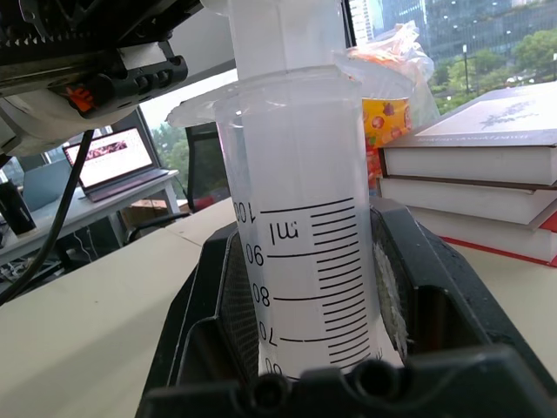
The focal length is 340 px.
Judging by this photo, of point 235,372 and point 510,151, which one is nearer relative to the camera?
point 235,372

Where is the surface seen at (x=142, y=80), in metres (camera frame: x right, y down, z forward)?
(-0.045, -0.044, 0.118)

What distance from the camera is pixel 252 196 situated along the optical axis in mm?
76

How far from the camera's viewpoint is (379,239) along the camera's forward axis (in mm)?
76

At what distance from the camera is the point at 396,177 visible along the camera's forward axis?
1.171 ft

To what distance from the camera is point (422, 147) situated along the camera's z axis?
0.325 metres

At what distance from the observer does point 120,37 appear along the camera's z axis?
10.4 cm

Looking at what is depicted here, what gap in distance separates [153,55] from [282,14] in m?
0.069

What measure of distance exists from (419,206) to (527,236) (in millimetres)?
96

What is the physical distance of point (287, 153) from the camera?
73 mm

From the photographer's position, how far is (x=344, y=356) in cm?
8.2

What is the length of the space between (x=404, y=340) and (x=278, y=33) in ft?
0.220

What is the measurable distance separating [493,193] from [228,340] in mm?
312

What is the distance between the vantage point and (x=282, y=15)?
0.233ft

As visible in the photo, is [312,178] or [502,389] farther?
[312,178]

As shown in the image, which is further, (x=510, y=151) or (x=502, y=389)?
(x=510, y=151)

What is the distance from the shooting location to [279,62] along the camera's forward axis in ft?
0.240

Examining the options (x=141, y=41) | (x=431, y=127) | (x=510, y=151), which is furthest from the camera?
(x=431, y=127)

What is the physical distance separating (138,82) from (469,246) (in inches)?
13.15

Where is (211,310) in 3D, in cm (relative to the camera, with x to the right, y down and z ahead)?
(-1.1, 1.8, 6.2)

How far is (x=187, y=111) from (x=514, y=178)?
30.4 centimetres

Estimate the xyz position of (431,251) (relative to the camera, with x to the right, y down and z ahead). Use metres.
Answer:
(0.030, 0.008, 0.066)

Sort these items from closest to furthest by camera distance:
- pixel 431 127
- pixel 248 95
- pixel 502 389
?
pixel 502 389 < pixel 248 95 < pixel 431 127
